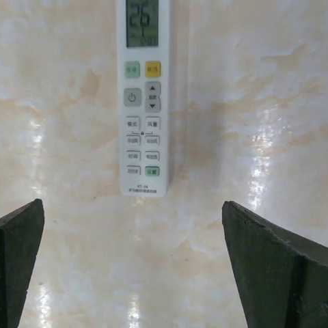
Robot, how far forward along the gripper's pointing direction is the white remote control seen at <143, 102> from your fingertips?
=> 9cm.
